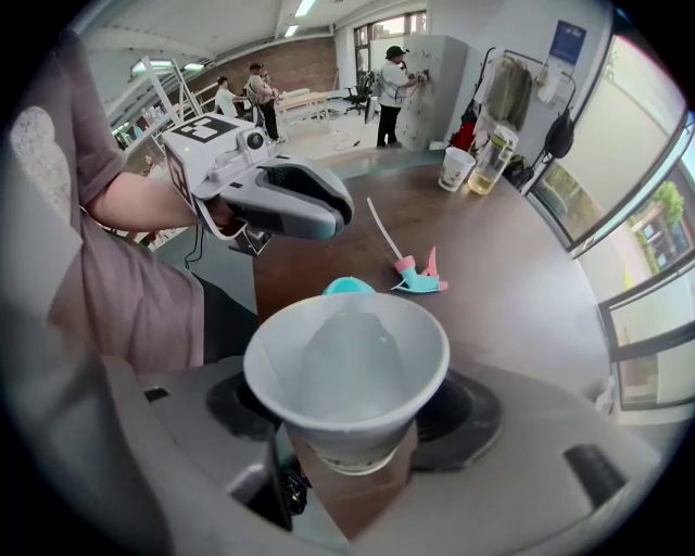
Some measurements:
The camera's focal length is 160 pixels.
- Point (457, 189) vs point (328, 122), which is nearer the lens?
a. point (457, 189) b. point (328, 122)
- a.
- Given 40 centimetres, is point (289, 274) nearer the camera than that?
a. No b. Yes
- b.
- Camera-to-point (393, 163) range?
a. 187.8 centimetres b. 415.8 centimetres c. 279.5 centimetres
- a.
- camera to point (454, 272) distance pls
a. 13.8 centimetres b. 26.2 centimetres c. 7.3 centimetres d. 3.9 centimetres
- b.
